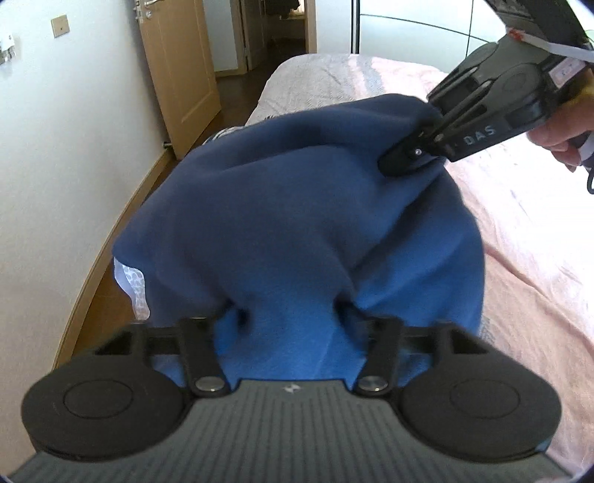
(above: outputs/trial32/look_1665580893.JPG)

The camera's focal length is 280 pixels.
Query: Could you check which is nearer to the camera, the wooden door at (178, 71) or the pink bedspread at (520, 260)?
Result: The pink bedspread
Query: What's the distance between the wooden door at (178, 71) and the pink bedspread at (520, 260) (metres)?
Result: ~1.644m
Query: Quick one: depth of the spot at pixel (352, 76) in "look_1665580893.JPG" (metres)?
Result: ~0.616m
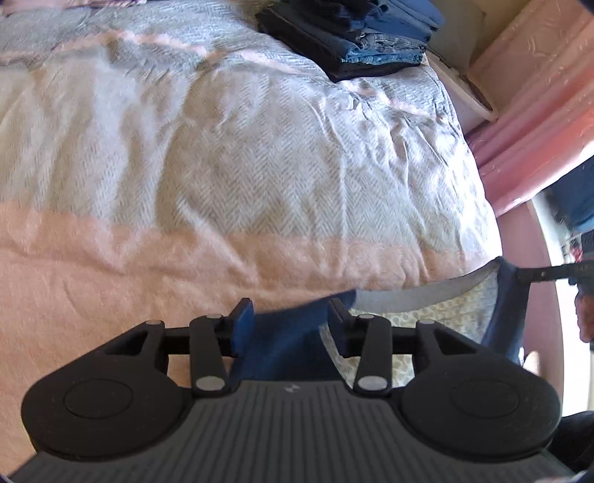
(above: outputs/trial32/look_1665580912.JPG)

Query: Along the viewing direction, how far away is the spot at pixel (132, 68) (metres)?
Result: ~0.255m
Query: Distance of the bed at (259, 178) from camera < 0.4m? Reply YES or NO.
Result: YES
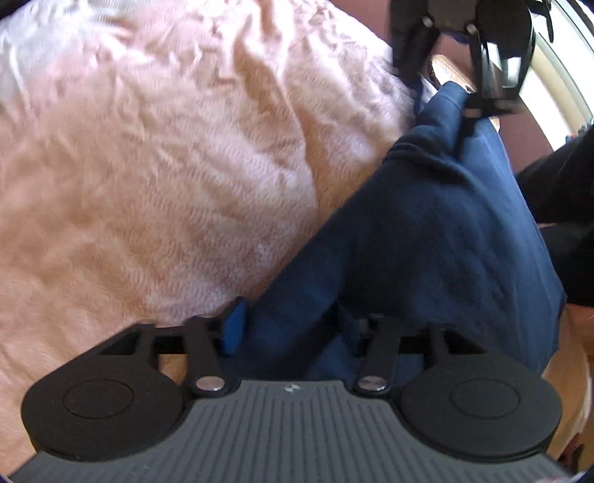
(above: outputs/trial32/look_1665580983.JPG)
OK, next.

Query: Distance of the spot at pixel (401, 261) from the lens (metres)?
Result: ~0.143m
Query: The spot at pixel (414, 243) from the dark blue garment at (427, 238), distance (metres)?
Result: ~0.009m
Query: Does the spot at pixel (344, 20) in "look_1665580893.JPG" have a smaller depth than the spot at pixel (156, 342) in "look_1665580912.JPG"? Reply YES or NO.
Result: NO
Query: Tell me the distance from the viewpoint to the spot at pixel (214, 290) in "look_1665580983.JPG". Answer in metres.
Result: ~0.153m
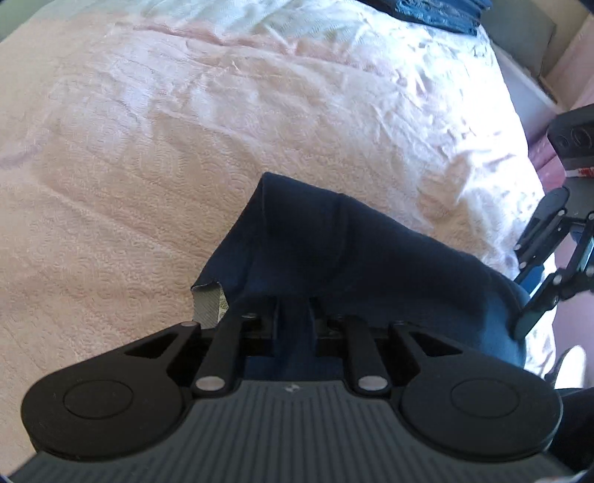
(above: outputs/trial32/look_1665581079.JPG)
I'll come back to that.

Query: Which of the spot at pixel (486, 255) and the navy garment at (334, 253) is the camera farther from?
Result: The spot at pixel (486, 255)
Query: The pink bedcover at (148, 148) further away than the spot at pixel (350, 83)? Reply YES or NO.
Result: NO
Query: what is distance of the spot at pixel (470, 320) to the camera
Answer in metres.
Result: ~0.132m
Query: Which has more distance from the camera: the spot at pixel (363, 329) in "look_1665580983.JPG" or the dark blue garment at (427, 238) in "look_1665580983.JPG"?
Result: The dark blue garment at (427, 238) in "look_1665580983.JPG"
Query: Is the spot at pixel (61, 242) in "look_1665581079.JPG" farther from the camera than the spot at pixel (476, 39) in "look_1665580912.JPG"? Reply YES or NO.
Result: NO
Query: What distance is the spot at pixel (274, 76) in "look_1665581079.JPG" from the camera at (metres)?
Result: ~0.242m
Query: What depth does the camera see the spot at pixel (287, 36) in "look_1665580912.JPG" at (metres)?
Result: ~0.398m
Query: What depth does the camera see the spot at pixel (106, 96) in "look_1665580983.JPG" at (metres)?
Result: ~0.141m
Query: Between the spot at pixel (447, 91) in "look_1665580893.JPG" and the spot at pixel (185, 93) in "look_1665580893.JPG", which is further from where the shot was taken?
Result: The spot at pixel (185, 93) in "look_1665580893.JPG"
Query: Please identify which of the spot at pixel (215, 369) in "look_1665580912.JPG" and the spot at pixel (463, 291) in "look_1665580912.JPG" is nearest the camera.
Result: The spot at pixel (215, 369) in "look_1665580912.JPG"
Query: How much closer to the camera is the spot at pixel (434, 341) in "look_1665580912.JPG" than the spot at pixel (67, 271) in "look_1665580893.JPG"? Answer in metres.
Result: 0.703m
